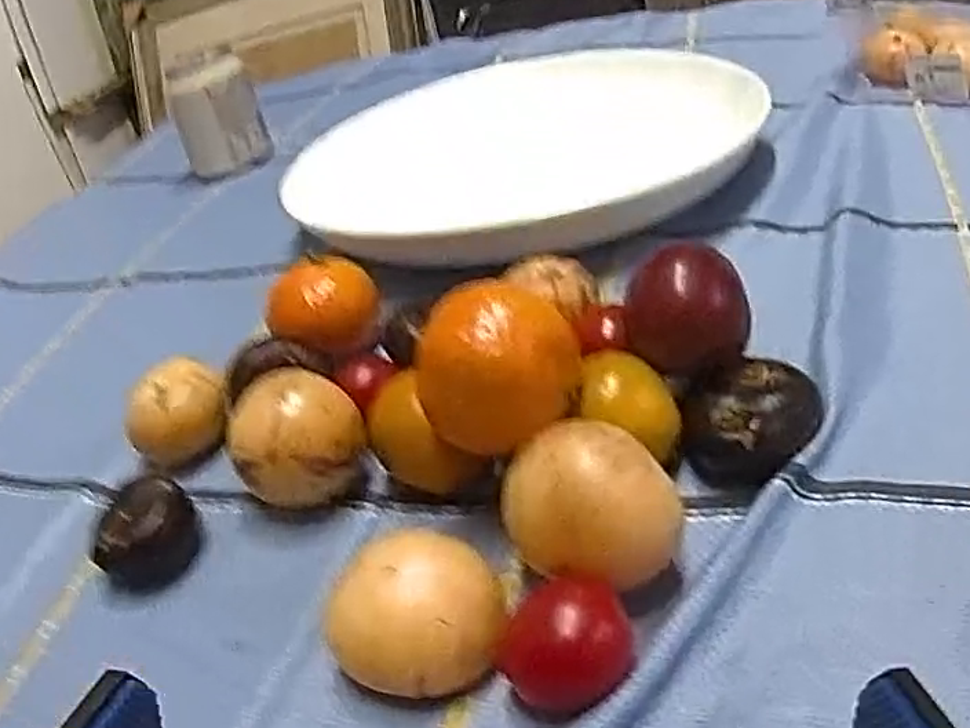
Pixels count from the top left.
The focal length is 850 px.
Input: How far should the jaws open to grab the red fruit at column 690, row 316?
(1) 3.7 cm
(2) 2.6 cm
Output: 1
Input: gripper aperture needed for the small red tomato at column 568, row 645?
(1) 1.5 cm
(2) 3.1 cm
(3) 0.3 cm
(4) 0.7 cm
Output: 2
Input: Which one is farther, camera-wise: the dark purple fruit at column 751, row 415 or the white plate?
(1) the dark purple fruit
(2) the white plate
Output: 2
